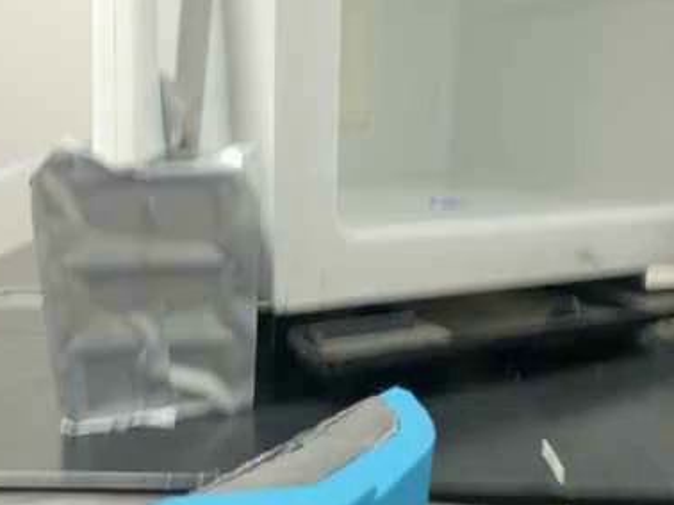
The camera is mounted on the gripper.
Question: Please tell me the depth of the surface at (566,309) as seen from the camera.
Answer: Roughly 42.9 centimetres.

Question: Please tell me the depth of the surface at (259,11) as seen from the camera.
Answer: Roughly 35.7 centimetres.

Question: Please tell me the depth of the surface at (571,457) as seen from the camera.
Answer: Roughly 30.0 centimetres.

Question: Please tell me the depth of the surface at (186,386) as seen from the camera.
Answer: Roughly 33.8 centimetres.

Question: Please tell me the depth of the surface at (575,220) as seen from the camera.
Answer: Roughly 44.8 centimetres.

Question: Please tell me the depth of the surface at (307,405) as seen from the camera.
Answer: Roughly 35.2 centimetres.

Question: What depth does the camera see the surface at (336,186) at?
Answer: It's roughly 36.8 centimetres from the lens.

